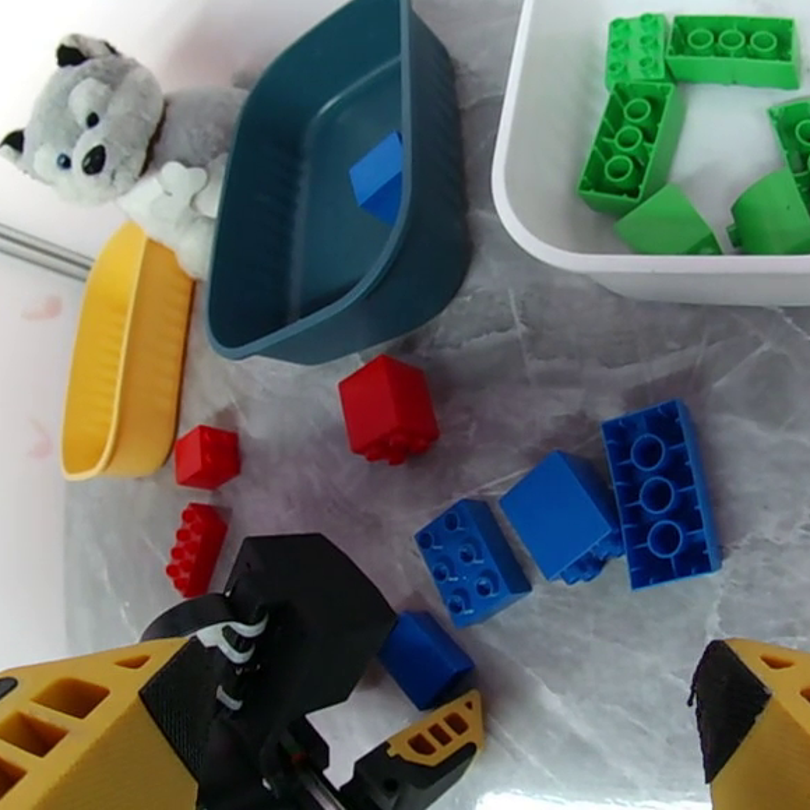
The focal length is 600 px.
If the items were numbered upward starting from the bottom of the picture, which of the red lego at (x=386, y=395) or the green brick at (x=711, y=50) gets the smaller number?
the red lego
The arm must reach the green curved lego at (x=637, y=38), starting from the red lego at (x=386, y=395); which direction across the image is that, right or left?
right
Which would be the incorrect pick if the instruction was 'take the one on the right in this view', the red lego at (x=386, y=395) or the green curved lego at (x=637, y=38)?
the red lego
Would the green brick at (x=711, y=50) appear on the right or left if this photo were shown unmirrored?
right
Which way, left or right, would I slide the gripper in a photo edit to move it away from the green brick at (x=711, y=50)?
left
